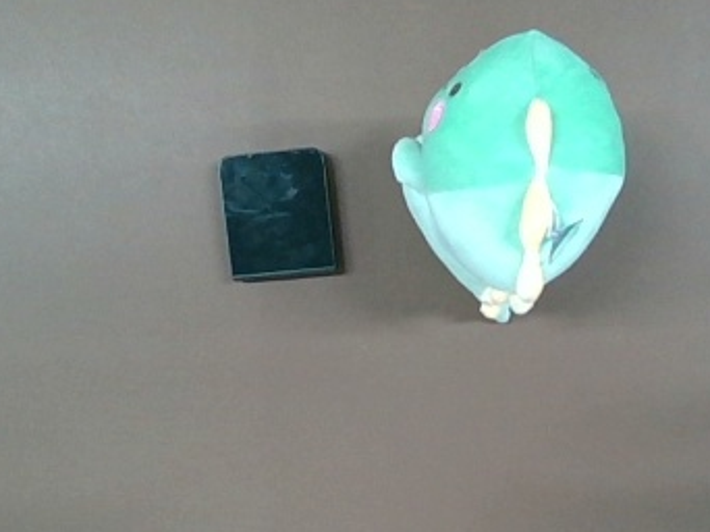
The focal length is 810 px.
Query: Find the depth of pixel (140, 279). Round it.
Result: Around 23 inches.
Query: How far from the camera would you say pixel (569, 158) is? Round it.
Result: 15 inches, roughly.
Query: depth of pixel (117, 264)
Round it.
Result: It's roughly 23 inches from the lens.
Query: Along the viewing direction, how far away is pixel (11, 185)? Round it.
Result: I'd estimate 23 inches.
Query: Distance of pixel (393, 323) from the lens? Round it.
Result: About 22 inches from the camera.
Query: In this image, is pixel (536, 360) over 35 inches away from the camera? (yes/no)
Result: No.
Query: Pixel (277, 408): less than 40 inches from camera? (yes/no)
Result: Yes.
